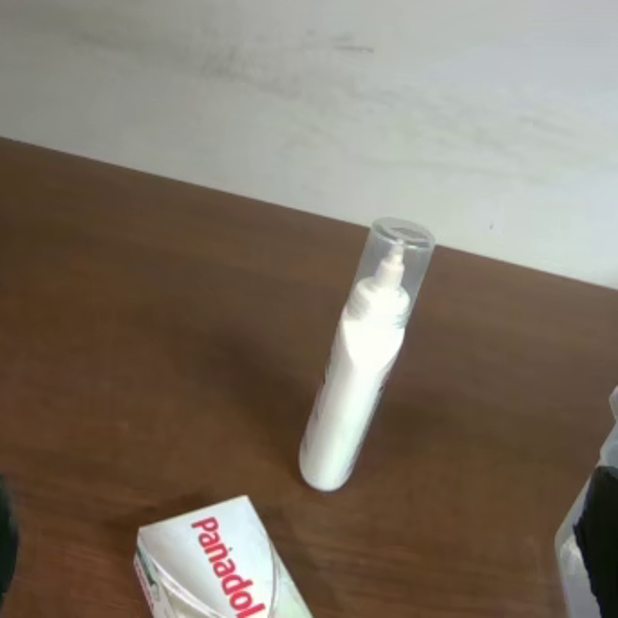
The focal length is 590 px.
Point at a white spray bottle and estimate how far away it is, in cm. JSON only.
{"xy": [400, 244], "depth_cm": 25.6}
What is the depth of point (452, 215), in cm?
61.8
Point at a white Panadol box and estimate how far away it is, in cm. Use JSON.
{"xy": [212, 570], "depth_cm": 22.8}
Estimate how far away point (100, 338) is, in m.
0.380
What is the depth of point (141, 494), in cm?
28.6
